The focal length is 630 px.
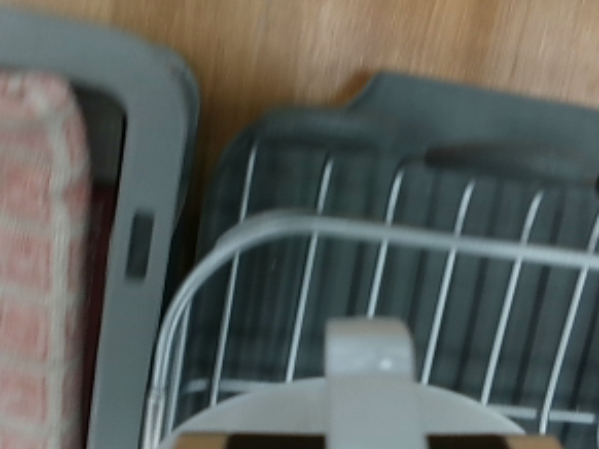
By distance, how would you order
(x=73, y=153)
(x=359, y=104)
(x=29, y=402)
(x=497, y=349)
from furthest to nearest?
(x=497, y=349)
(x=359, y=104)
(x=29, y=402)
(x=73, y=153)

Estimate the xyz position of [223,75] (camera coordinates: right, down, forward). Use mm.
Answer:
(-35, -69, 290)

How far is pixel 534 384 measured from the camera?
1.031 feet

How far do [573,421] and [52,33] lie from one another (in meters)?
0.296

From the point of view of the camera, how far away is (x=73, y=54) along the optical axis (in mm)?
169

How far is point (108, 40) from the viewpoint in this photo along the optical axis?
0.169 meters

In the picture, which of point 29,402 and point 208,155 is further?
point 208,155

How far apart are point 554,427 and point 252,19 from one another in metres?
0.250

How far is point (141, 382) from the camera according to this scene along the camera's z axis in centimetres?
19.6

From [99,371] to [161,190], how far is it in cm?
6.0

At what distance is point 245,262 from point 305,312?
3.7 centimetres

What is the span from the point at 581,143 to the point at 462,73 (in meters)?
0.066

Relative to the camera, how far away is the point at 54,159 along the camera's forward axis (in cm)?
17.9

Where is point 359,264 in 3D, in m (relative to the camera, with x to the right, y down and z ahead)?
(0.028, 0.019, 0.296)

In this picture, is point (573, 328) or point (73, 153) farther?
point (573, 328)

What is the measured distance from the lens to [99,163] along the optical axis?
0.207 meters

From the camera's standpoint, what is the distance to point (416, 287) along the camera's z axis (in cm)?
30.0

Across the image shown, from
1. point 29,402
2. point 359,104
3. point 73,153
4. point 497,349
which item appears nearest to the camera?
point 73,153

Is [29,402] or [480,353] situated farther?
[480,353]

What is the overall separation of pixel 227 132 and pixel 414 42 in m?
0.098

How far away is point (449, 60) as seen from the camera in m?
0.300

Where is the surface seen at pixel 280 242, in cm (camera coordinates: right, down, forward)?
(-0.9, 0.8, 28.9)

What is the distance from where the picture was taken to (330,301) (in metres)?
0.297
